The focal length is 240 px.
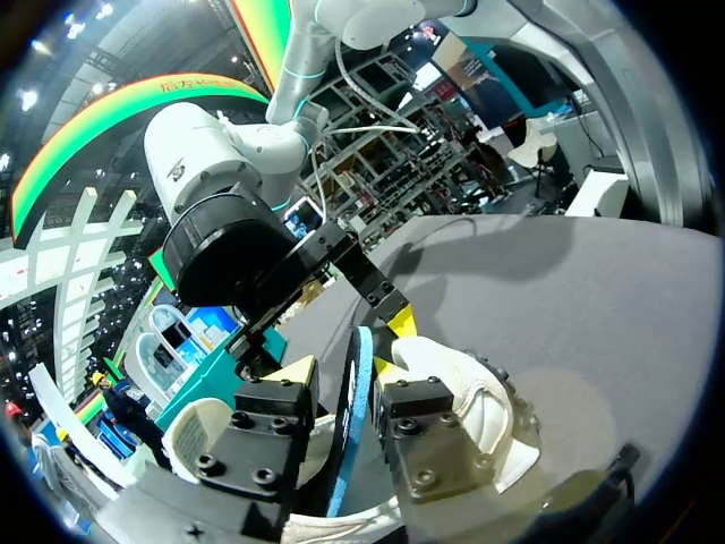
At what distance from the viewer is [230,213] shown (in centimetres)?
10.5

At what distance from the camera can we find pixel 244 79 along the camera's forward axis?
3736 mm

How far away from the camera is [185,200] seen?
149 millimetres

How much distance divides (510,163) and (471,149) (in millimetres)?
1001

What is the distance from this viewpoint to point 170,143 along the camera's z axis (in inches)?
6.06

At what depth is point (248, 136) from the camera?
0.238 metres

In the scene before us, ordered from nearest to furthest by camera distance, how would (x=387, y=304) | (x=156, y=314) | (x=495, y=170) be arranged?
(x=387, y=304), (x=495, y=170), (x=156, y=314)

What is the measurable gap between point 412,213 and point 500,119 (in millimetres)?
3334

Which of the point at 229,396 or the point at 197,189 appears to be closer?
the point at 197,189

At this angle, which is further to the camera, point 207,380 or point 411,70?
point 411,70

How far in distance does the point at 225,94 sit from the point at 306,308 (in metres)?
5.179

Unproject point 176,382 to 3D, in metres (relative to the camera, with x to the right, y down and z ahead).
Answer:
(-4.197, 2.626, 4.042)

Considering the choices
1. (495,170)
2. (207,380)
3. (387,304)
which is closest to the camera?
(387,304)

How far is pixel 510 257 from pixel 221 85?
575.3 centimetres

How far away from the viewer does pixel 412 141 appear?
240.0 centimetres

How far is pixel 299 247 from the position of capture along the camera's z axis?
0.156 meters

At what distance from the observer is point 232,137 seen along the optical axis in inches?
8.80

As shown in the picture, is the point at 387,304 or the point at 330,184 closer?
the point at 387,304

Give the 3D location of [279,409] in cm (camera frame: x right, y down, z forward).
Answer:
(-2.6, 4.8, 7.1)

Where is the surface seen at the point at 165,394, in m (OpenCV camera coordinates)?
(-4.329, 2.849, 3.675)

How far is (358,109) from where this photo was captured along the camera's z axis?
6.521 feet

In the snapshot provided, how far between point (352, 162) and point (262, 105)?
14.064 feet

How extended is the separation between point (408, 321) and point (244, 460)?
4.87 inches
